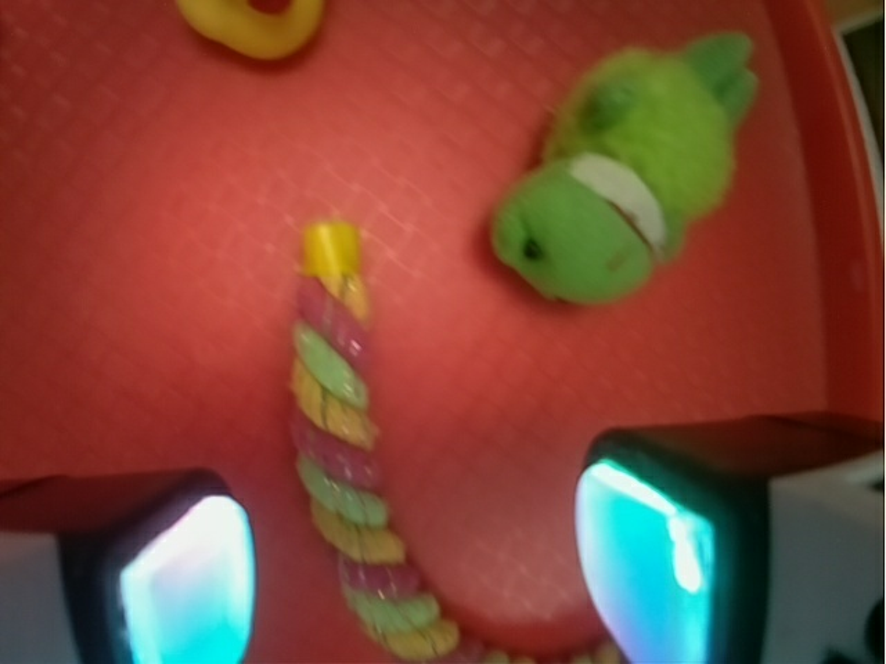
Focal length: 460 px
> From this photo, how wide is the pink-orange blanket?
The camera can't see the pink-orange blanket from here.
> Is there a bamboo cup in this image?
no
